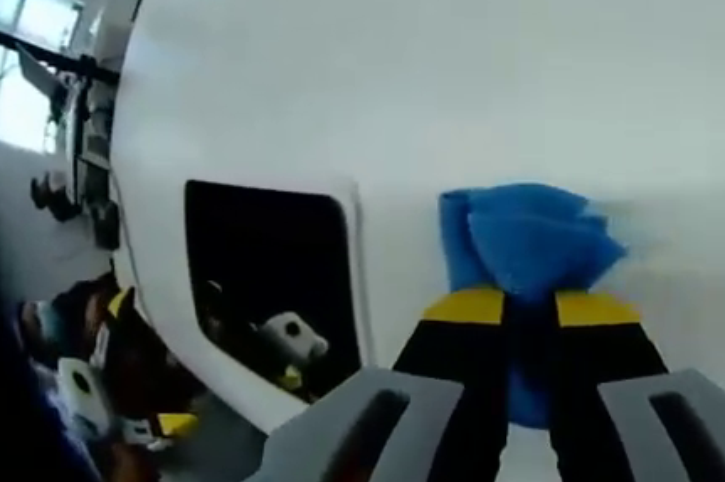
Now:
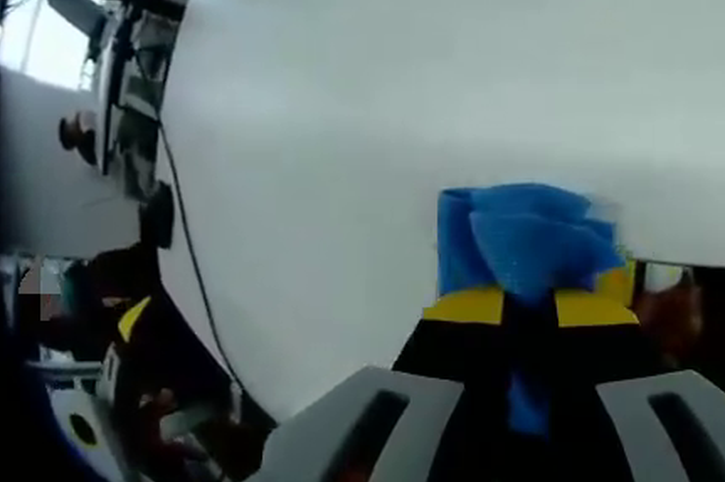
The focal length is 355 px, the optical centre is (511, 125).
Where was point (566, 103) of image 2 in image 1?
[209, 121]
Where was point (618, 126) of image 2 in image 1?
[219, 128]
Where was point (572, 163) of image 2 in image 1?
[209, 147]
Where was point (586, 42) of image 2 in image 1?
[216, 92]
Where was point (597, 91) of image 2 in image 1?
[216, 114]
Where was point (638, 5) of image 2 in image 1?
[230, 69]
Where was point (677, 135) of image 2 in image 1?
[231, 128]
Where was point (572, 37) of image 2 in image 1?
[214, 91]
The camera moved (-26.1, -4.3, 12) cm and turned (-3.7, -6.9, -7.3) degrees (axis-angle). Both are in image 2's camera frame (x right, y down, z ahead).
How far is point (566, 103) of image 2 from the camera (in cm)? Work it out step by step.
Same point in image 1: (209, 121)
Lens distortion: too large to triangulate
Depth by eye ~ 14.2 cm
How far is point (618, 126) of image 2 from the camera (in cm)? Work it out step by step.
Same point in image 1: (219, 128)
Lens distortion: too large to triangulate
Depth by eye ~ 13.4 cm
